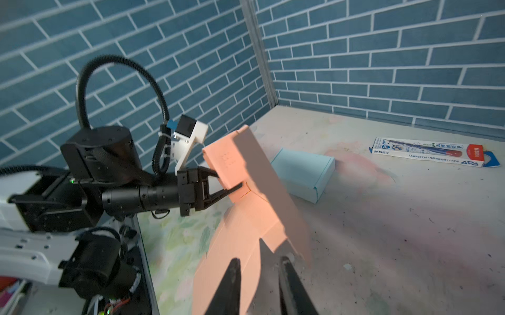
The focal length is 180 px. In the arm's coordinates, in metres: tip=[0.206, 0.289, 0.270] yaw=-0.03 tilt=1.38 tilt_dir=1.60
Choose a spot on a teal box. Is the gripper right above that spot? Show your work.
Teal box: at (303, 172)
Going straight down, the gripper lands: below the picture
Offset right in the picture ≈ 0.054 m
Offset up in the picture ≈ 0.288 m
Picture right, in the arm's axes = (cos(yaw), sin(yaw)) = (cos(-0.03), sin(-0.03)) = (1.000, -0.030)
Picture up, in the arm's axes = (-sin(yaw), cos(yaw)) = (0.030, 1.000)
Move = offset right · picture right + offset up · picture up = 0.054 · (1.000, -0.030) + 0.288 · (0.030, 1.000) = (0.063, 0.286) m
Goal = tip + move = (0.206, 0.289) + (0.063, 0.286) = (0.269, 0.575) m
Distance to move = √(0.063² + 0.286²) = 0.293 m
Lined up (within 0.02 m)? 0.293 ≥ 0.02, so no
